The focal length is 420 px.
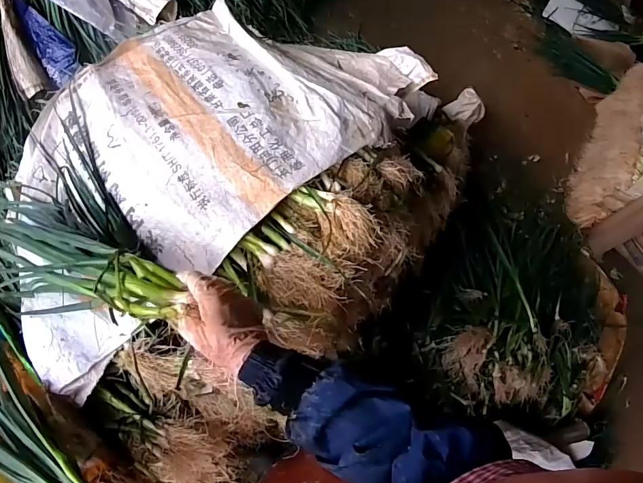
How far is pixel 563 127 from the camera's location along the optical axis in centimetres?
184.5

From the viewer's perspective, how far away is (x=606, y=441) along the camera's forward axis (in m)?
1.27

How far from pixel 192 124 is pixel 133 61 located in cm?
24.8

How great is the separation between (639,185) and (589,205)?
265 mm

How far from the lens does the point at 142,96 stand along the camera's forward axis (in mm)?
676

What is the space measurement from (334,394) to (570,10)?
3.06 metres

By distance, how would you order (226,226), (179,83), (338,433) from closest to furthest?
(338,433)
(226,226)
(179,83)

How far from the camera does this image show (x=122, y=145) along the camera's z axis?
641 mm

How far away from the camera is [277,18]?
156.9 cm

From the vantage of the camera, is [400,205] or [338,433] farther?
[400,205]

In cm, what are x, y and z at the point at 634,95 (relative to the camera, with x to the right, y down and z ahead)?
(167.1, -69.7, 166.4)

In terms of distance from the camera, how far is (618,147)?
1437mm

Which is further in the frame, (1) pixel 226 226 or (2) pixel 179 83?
(2) pixel 179 83

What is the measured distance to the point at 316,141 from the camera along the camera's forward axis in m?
0.65

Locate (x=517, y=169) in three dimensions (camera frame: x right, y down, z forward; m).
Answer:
(0.875, -0.299, 1.706)

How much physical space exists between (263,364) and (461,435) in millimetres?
189

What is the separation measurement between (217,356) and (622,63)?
296.6 centimetres

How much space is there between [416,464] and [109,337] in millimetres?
519

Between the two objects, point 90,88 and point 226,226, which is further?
point 90,88

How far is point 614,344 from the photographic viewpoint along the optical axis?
147.5cm

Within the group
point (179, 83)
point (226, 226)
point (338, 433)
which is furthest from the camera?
point (179, 83)

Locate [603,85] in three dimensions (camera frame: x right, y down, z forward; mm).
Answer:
(1799, -913, 2071)

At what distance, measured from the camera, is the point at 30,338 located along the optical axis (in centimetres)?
59.8
